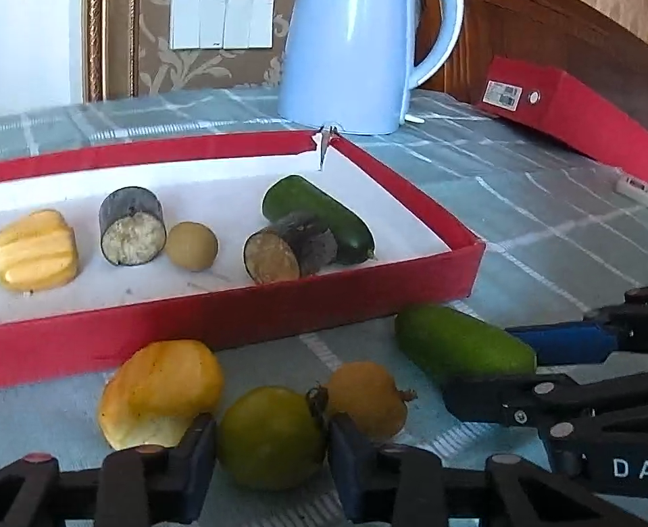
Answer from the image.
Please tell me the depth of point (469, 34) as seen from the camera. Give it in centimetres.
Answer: 95.2 cm, roughly.
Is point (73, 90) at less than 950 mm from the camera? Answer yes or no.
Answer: Yes
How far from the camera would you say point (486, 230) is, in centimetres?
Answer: Somewhere near 37.1 cm.
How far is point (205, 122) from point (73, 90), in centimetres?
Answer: The distance is about 32.3 cm.
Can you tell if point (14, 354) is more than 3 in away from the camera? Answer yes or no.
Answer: Yes
